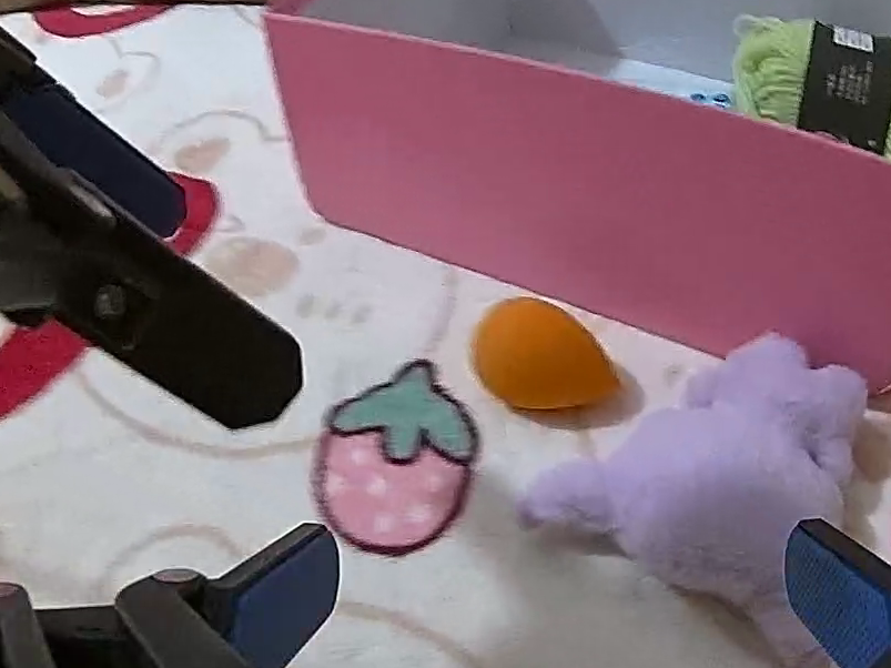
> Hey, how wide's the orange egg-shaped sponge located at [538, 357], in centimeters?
About 4.1cm, judging by the image.
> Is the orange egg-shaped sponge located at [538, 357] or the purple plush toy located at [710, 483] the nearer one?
Looks like the purple plush toy.
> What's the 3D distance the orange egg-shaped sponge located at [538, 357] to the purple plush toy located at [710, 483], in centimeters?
Looks like 7.9cm.
